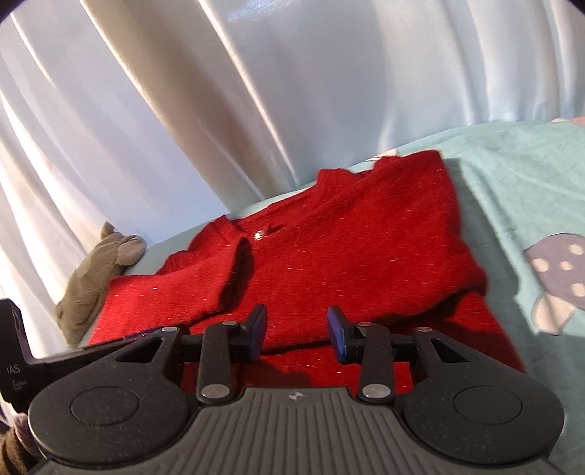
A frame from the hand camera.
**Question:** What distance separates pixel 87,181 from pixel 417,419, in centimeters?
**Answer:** 73.4 cm

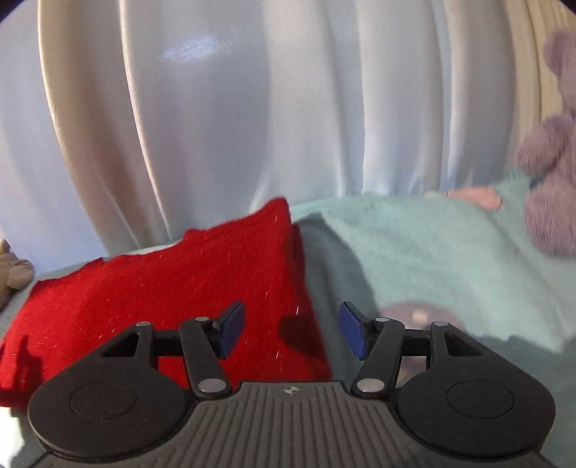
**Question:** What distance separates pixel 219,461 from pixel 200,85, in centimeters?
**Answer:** 39.4 cm

